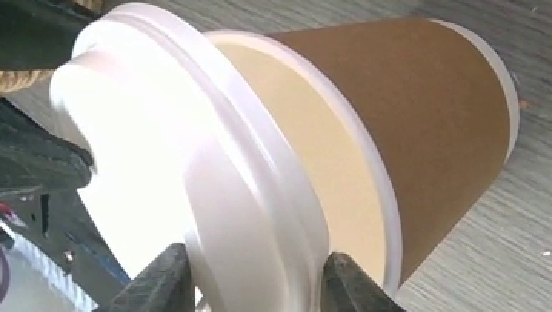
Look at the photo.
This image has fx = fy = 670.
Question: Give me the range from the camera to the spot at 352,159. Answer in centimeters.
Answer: 14.0

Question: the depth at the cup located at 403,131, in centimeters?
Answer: 15.3

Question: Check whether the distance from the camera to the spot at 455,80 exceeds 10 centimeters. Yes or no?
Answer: yes

